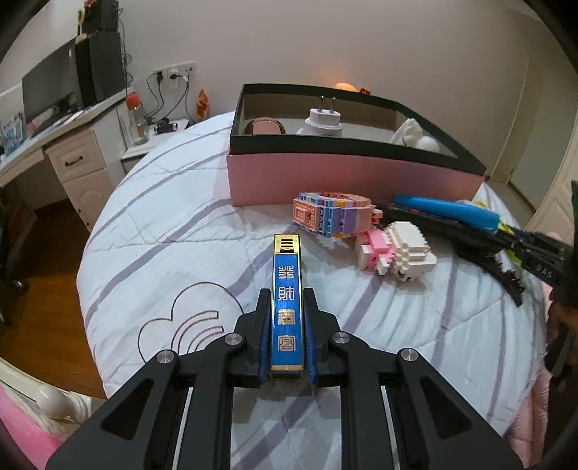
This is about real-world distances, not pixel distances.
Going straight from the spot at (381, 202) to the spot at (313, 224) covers ninety-four millimetres.
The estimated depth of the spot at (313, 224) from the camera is one hundred thirty-six millimetres.
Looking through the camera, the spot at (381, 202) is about one hundred ninety-three millimetres away.
